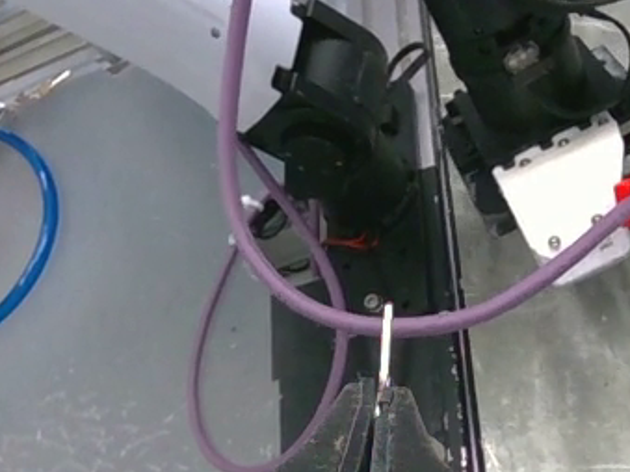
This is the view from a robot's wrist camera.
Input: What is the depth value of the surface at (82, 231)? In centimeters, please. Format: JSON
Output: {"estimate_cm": 70.1}
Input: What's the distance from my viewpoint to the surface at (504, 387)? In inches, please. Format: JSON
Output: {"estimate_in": 17.9}
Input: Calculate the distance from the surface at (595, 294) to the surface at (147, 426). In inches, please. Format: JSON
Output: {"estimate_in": 12.3}
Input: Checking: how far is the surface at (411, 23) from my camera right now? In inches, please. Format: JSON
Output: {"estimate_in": 25.3}
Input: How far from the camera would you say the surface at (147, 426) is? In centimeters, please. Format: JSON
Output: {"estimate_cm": 56.2}
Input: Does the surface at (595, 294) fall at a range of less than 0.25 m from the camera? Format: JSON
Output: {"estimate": false}
